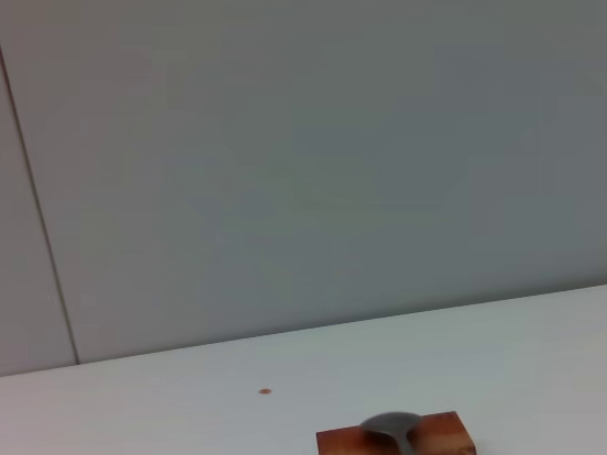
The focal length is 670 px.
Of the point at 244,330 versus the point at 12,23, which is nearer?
the point at 12,23

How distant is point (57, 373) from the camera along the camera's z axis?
17.99 inches

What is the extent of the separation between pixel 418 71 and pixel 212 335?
224 millimetres

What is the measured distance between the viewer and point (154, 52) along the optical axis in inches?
16.23

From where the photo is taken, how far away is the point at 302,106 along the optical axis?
1.397ft

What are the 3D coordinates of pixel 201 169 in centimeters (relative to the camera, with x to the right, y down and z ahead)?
(-6.6, -3.8, 43.4)

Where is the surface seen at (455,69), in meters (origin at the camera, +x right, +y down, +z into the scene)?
(0.095, -0.099, 0.424)

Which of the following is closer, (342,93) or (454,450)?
(454,450)

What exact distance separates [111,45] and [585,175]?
1.029 ft

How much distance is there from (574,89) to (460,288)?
148mm

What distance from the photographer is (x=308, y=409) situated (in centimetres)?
35.0

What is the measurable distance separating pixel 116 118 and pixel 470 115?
22.5 centimetres

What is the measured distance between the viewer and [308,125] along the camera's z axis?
0.430m

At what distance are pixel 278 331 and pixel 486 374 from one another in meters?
0.157

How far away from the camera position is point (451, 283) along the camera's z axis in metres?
0.463

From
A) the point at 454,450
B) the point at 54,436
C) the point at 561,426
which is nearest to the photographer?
the point at 454,450

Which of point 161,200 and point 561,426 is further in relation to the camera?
point 161,200

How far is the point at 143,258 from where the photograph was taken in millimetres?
449

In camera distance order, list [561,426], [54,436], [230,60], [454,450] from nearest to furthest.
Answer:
[454,450] < [561,426] < [54,436] < [230,60]

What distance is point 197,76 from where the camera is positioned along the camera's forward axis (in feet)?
1.370

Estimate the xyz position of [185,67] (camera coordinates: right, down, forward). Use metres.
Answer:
(-0.074, -0.100, 0.416)

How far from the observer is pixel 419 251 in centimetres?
45.6

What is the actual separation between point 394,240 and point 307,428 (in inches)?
6.38
